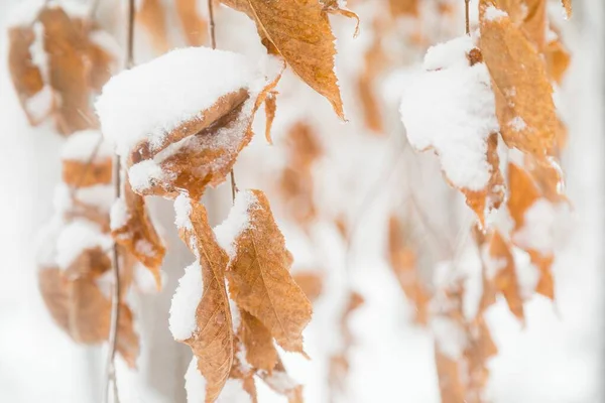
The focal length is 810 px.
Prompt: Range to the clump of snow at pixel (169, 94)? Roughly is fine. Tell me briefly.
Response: Looks like 28 centimetres.

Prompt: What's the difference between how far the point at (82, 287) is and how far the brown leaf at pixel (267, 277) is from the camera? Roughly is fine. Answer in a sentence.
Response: It's 17 centimetres deeper.

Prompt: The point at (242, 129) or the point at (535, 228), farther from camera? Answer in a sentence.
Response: The point at (535, 228) is deeper.

